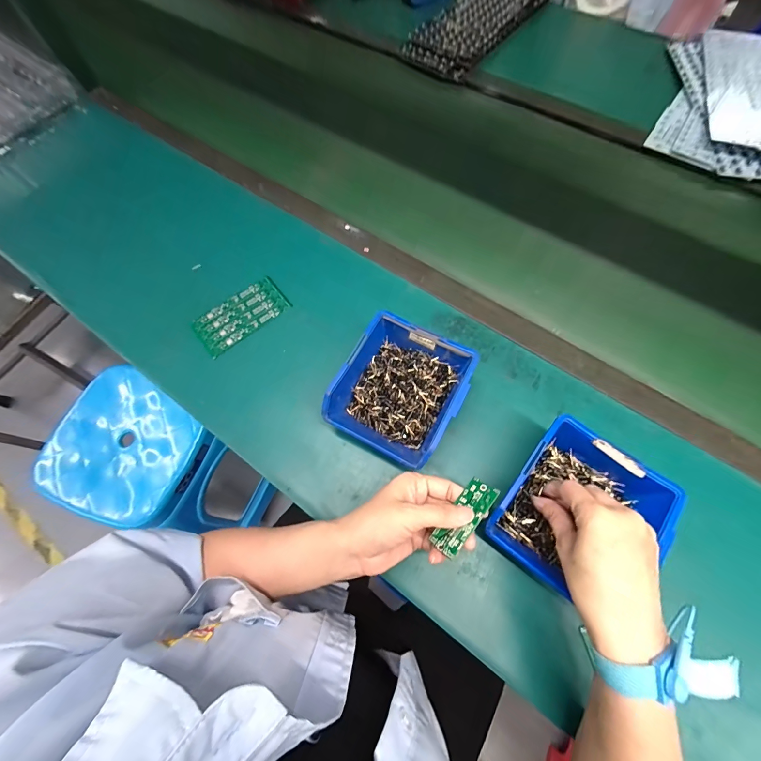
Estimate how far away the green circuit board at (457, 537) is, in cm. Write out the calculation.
Edge pixels: (488, 485), (440, 552)
Physical size ≈ 6.8 cm
Size in pixels = √((488 − 440)² + (552 − 485)²) = 82 px
Focal length ≈ 340 px
Depth = focal length × physical size / size in pixels = 340 × 6.8 / 82 = 28.2 cm
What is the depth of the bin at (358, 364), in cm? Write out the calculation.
Edge pixels: (431, 333), (366, 446)
Physical size ≈ 14.1 cm
Size in pixels = √((431 − 366)² + (446 − 333)²) = 130 px
Depth = focal length × physical size / size in pixels = 340 × 14.1 / 130 = 36.9 cm
